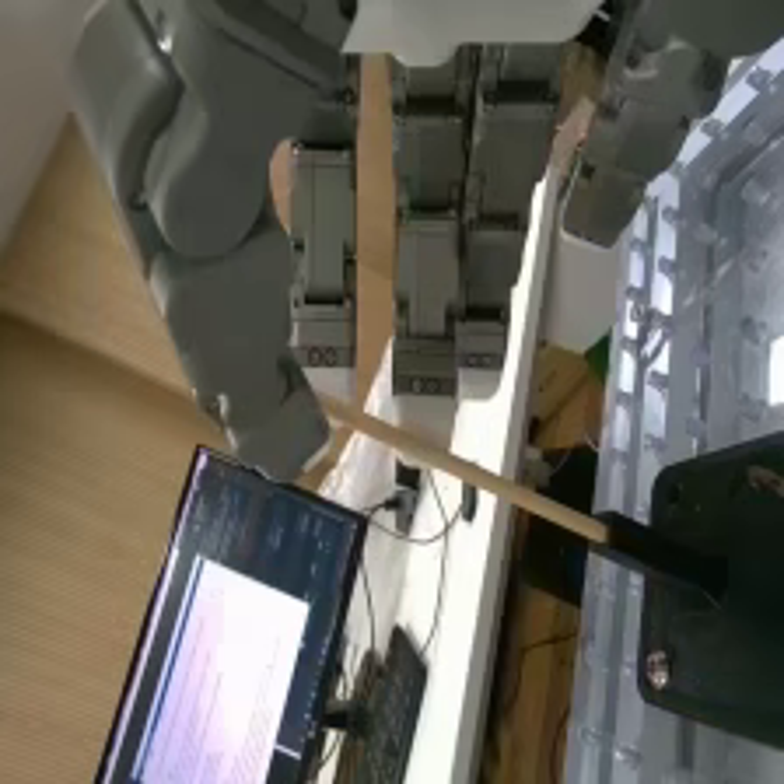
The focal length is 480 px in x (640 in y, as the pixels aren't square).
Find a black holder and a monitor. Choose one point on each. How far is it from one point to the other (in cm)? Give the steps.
Black holder: at (712, 554), depth ~ 16.4 cm
Monitor: at (229, 680), depth ~ 79.5 cm
Difference in the image plane ~ 50.5 cm
Depth difference = 79.5 - 16.4 = 63.1 cm
Distance = sqrt(difference in the image plane**2 + depth difference**2) = sqrt(50.5**2 + 63.1**2) = 80.8 cm
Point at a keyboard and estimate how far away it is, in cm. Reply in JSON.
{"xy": [397, 698], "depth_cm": 64.6}
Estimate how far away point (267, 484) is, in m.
0.848
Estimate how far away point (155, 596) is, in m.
0.815
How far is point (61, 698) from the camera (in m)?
2.266
